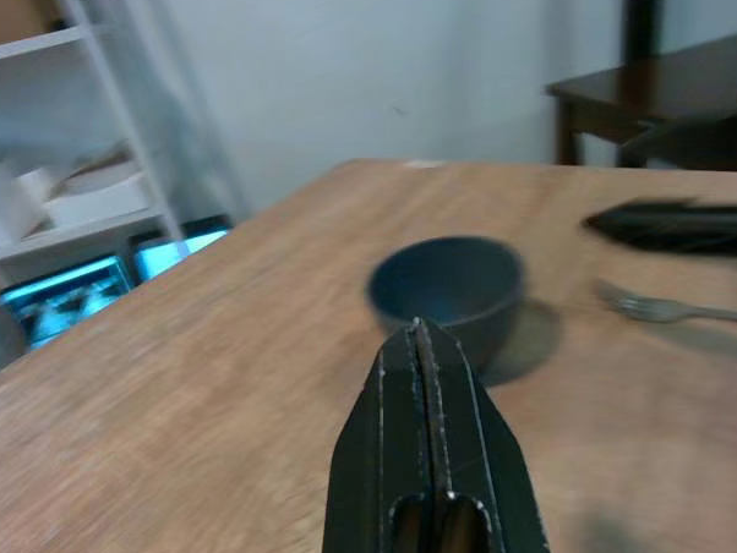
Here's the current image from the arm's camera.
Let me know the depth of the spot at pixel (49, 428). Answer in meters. Close to 0.349 meters.
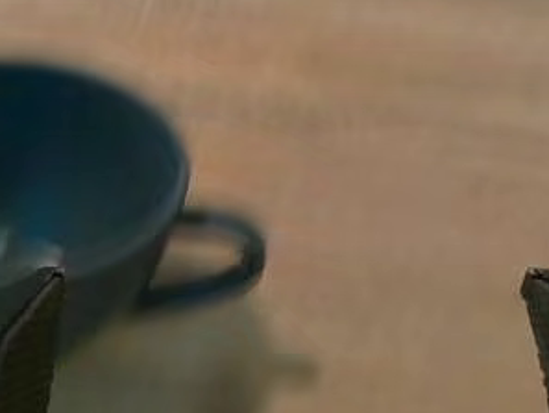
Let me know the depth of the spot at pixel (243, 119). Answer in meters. Close to 0.348 meters.
